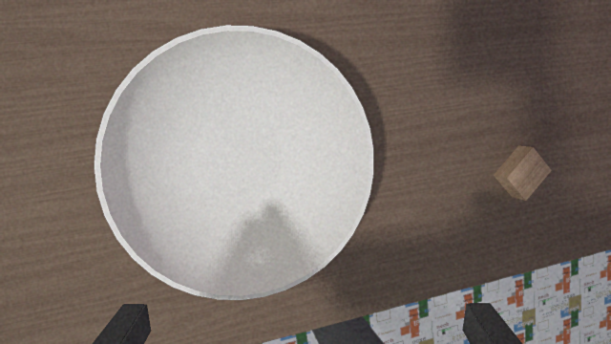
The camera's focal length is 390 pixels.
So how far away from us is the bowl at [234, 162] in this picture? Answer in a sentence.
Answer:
The depth is 11.9 inches.
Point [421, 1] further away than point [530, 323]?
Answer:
no
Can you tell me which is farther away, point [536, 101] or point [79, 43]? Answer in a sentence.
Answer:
Point [536, 101] is further.
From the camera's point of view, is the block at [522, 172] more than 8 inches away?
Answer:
yes
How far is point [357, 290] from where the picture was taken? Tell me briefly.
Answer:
Depth: 13.8 inches.
